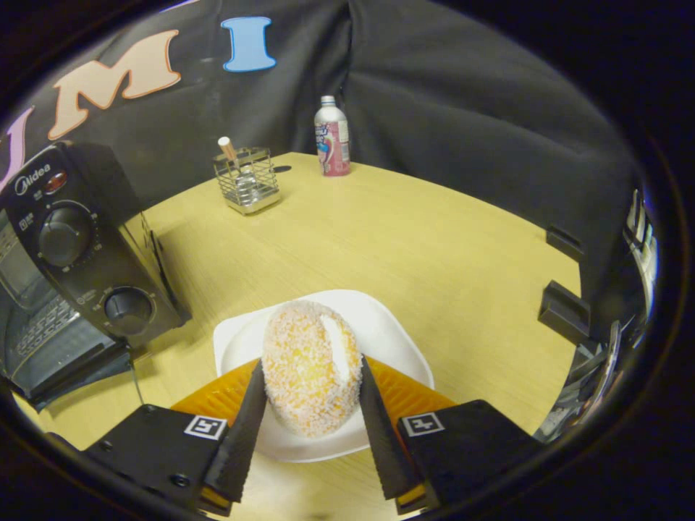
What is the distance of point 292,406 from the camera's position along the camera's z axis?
0.093 metres

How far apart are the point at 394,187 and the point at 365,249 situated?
0.201m

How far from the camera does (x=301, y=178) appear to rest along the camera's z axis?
0.420 meters

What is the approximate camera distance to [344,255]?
0.247m

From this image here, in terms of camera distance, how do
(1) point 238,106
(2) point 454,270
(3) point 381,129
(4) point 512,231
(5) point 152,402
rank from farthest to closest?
(3) point 381,129
(1) point 238,106
(4) point 512,231
(2) point 454,270
(5) point 152,402

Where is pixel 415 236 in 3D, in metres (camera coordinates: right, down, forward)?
(0.084, -0.033, 0.280)

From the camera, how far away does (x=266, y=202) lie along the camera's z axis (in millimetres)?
324

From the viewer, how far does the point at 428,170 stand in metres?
0.677

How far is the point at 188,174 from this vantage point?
1.575ft

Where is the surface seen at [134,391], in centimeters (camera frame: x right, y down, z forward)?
(-16.8, 12.3, 10.1)

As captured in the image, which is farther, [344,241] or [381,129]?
[381,129]

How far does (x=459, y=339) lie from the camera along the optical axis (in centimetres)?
17.3

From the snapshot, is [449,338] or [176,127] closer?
[449,338]

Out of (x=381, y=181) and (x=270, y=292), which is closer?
(x=270, y=292)

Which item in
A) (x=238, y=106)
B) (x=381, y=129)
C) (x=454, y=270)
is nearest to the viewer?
(x=454, y=270)

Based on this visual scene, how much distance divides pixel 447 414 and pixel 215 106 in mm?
729

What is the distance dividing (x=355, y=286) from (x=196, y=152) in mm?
580

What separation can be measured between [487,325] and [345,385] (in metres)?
0.154

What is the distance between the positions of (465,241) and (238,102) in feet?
2.149

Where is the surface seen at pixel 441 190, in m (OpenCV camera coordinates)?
(0.180, -0.149, 0.402)

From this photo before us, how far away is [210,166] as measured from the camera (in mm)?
518

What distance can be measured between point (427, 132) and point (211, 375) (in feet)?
2.593

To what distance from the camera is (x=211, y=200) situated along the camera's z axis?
1.218 ft
